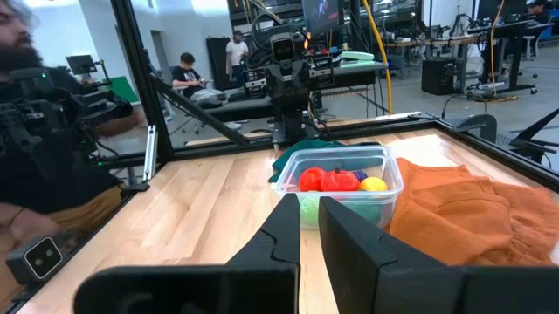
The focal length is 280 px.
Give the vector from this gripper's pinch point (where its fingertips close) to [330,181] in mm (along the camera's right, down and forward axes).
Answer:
(67, 14, 312)

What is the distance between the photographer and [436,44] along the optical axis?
13.644 feet

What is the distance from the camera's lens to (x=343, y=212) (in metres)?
0.091

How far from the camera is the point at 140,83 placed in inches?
27.47

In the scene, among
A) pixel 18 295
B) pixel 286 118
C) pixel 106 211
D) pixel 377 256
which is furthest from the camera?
pixel 286 118

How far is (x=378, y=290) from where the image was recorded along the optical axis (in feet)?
0.201

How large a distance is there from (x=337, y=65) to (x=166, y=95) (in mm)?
649

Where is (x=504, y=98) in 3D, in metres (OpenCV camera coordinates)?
(2.947, -0.806, 3.675)

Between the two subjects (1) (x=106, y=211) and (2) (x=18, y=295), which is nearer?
(2) (x=18, y=295)

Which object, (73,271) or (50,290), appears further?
(73,271)

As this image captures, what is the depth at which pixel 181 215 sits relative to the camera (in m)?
0.501

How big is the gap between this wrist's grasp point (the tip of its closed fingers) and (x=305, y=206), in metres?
0.275

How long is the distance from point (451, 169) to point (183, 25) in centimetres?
484.3

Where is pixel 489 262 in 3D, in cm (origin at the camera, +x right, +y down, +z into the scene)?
(19.3, 9.3, 25.8)

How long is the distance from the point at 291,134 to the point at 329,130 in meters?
0.121

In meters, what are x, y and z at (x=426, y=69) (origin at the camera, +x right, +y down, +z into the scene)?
(2.255, -1.374, 4.292)

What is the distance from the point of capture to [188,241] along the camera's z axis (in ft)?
1.402

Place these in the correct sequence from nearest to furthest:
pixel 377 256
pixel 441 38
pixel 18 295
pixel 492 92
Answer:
1. pixel 377 256
2. pixel 18 295
3. pixel 492 92
4. pixel 441 38

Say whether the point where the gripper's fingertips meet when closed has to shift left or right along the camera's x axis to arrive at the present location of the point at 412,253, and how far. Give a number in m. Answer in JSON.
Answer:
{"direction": "right", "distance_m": 0.021}

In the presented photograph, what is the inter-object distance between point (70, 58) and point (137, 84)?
14.899 feet

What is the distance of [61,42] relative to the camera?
13.248 ft

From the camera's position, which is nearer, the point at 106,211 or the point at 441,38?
the point at 106,211

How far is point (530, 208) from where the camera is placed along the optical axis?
37.7 cm

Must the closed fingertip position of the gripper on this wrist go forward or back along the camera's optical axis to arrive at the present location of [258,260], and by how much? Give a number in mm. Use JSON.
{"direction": "back", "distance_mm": 48}

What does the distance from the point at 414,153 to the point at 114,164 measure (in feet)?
2.536

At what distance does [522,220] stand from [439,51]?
502.5 cm

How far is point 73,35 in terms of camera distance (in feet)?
13.474
